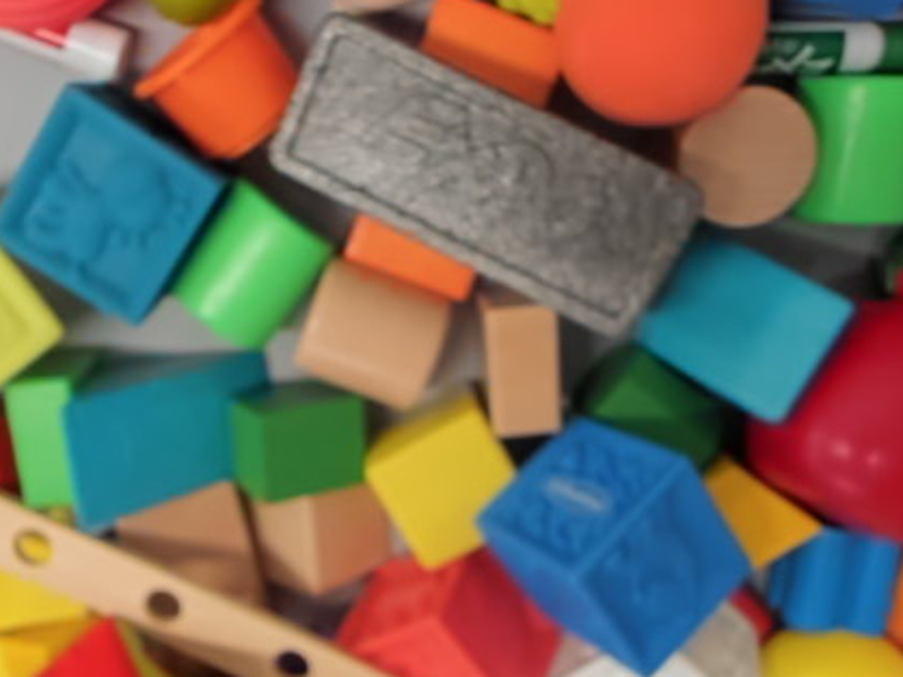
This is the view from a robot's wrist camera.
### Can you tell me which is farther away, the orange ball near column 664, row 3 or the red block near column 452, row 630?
Ranking the orange ball near column 664, row 3 and the red block near column 452, row 630 by depth, the farther comes out as the red block.

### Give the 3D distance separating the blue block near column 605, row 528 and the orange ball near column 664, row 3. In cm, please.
Between the blue block near column 605, row 528 and the orange ball near column 664, row 3, the distance is 15.4 cm.

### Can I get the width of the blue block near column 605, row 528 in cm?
From the image, the width of the blue block near column 605, row 528 is estimated at 7.7 cm.

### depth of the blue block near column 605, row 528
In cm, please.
From the look of it, the blue block near column 605, row 528 is 34.1 cm from the camera.

